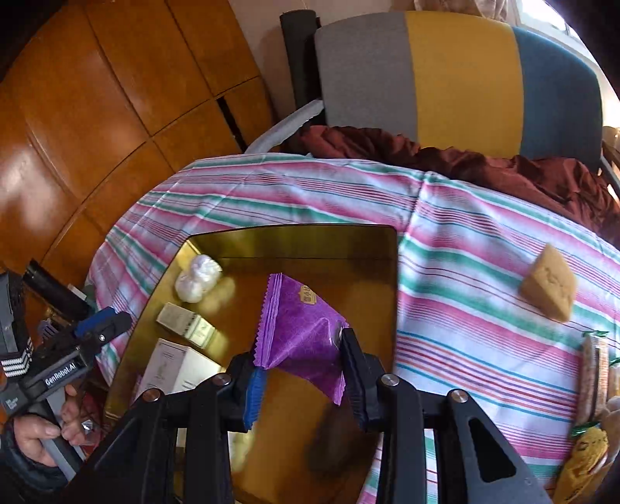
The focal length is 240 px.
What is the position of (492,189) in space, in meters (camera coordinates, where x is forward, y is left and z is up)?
(0.262, -0.284, 0.123)

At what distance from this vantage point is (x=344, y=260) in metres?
0.262

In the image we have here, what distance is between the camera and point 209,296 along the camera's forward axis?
296 millimetres

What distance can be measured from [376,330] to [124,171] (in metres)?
1.003

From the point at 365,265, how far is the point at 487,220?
0.174 metres

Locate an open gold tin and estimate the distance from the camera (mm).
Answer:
(295, 233), 253 mm

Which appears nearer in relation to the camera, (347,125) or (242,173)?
(242,173)

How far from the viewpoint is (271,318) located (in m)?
0.100

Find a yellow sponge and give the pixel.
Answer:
(548, 285)

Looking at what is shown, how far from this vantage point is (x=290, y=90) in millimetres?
1057

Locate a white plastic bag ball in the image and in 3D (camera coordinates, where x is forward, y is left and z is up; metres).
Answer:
(198,277), at (0.278, 0.134, -0.009)

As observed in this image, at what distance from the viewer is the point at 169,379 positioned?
0.560 ft

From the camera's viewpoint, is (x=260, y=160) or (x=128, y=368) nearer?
(x=128, y=368)

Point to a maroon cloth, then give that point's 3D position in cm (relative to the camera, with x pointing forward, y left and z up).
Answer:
(465,163), at (27.8, -24.7, 16.5)

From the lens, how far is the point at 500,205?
0.241 meters

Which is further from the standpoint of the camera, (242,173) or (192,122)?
(192,122)

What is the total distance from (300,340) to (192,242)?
0.273 metres

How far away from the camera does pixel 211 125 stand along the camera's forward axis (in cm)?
92.8

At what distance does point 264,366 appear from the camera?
0.085 m

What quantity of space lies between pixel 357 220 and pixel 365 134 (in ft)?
0.974

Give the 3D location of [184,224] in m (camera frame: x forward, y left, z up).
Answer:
(0.437, 0.246, 0.095)

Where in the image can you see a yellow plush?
(585, 458)
